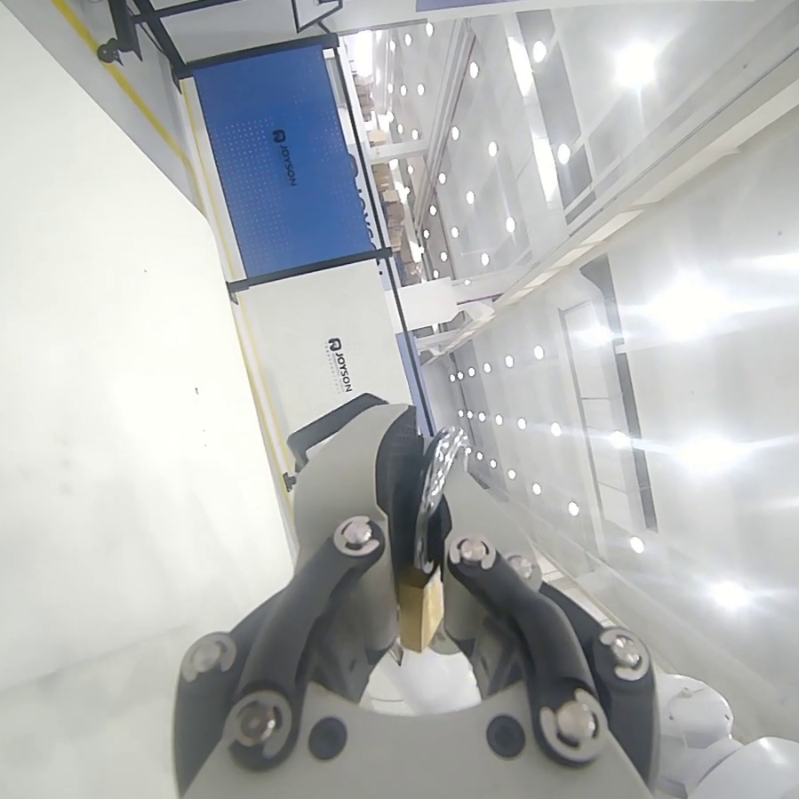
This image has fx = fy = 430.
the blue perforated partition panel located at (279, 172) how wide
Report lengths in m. 0.90 m.
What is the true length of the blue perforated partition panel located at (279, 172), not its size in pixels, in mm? 1465 mm.
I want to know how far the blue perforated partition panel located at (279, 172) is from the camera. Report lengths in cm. 283 cm.
